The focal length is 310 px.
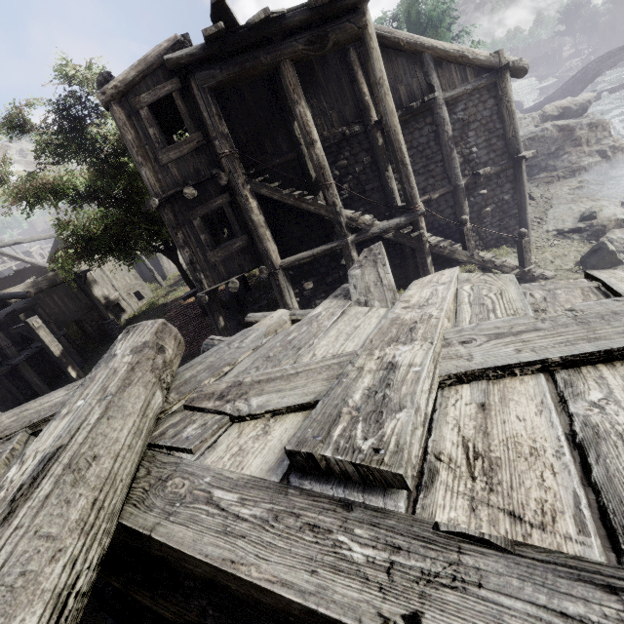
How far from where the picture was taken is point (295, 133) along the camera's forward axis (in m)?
10.2

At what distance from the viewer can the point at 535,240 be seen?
13.2 m

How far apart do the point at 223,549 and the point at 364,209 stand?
37.9 ft

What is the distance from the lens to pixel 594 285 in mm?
2473

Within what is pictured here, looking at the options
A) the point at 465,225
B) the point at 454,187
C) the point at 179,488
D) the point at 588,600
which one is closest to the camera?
the point at 588,600

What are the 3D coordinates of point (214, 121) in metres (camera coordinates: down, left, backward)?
(-4.87, 2.48, -7.96)

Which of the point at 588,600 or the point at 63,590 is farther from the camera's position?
the point at 63,590

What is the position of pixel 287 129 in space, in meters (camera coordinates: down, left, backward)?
(-5.99, 0.81, -10.23)

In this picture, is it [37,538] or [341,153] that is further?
[341,153]

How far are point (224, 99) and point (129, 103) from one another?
3.00 metres

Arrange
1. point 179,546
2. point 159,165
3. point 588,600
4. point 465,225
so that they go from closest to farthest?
point 588,600, point 179,546, point 159,165, point 465,225

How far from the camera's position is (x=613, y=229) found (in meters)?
11.9

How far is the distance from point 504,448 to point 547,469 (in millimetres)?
140

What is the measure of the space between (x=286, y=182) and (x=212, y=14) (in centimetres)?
472

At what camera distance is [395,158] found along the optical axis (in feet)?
29.5

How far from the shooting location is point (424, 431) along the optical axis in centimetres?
127

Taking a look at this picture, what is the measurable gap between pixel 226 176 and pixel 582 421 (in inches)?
349

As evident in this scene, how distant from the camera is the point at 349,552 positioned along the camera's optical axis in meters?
0.99

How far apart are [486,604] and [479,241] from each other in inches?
540

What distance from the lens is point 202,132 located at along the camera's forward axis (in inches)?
325

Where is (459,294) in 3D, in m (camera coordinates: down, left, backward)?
(-0.15, -1.31, -2.76)

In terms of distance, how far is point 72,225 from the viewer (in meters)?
12.2

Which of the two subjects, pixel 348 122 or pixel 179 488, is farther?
pixel 348 122
